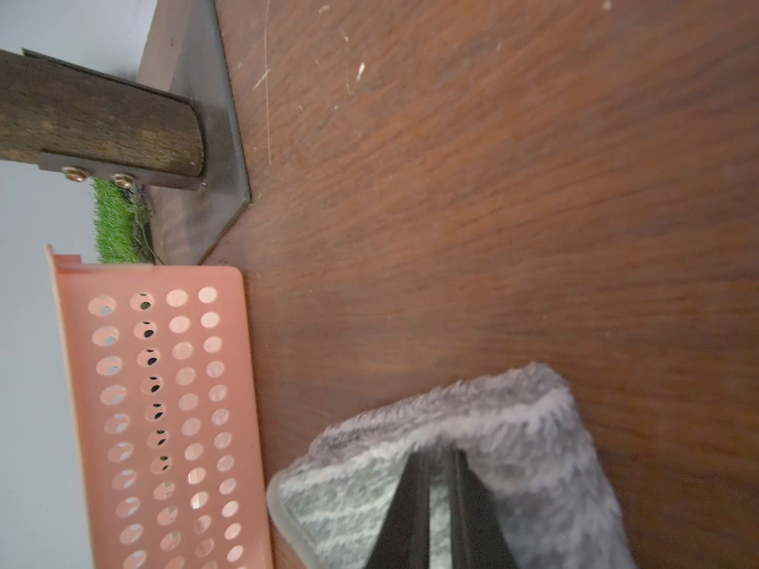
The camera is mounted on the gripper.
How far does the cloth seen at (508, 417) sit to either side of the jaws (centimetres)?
2 centimetres right.
